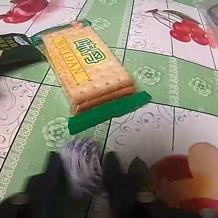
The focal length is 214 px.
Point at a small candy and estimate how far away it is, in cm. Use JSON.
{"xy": [80, 163], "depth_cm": 11.4}
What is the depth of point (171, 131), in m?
0.139
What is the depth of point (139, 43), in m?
0.196
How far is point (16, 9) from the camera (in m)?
0.250
